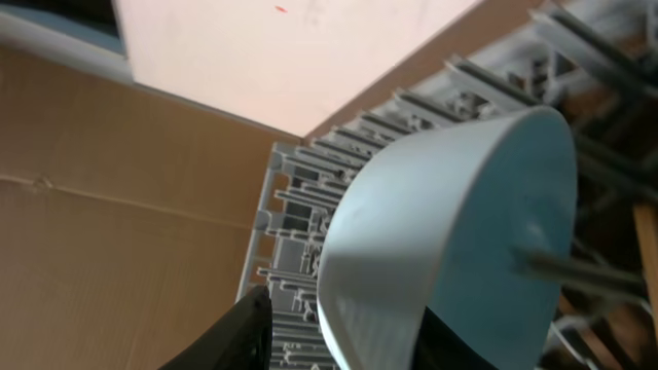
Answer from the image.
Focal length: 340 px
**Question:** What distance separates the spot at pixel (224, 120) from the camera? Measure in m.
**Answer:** 0.684 meters

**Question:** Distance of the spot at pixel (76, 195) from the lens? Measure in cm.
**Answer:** 55.4 centimeters

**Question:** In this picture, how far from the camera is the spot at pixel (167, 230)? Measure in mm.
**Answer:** 606 millimeters

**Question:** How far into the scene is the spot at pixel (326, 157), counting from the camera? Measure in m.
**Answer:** 0.441 meters

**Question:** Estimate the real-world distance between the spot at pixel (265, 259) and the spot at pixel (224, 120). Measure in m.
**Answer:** 0.330 meters

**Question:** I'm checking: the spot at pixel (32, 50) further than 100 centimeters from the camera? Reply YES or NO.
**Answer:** NO

